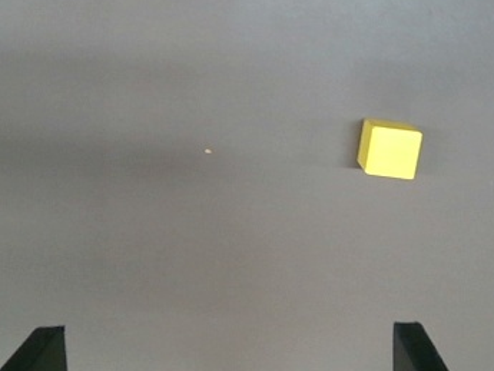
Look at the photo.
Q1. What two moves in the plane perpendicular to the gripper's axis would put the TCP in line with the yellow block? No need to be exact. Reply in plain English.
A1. The offset is 134 mm right and 3 mm up.

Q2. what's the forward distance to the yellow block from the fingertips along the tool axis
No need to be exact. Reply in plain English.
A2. The yellow block: 385 mm.

